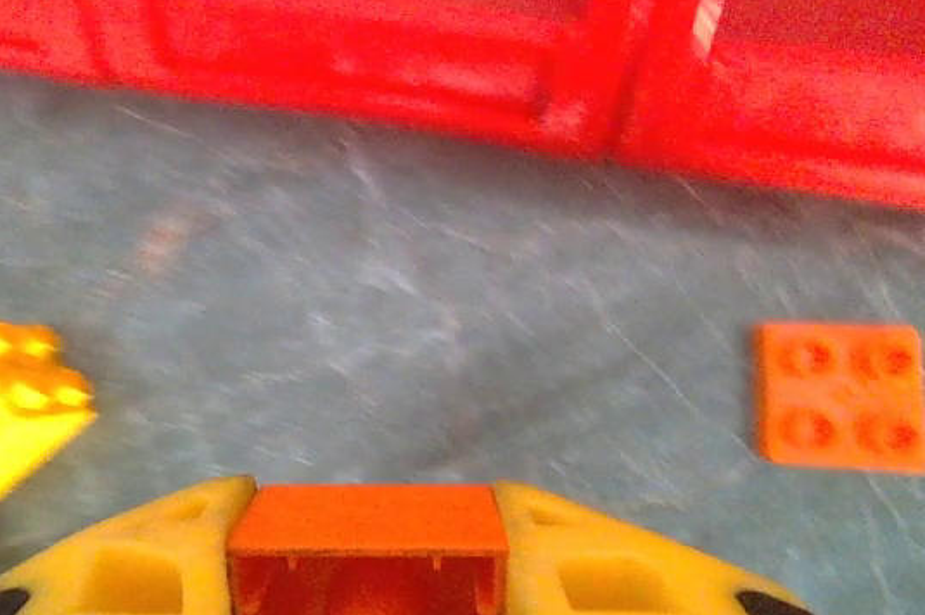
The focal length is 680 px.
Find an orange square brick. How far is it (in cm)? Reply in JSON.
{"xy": [839, 386], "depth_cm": 15.1}
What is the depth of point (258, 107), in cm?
19.3
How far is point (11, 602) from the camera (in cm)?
6.2
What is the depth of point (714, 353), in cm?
16.4
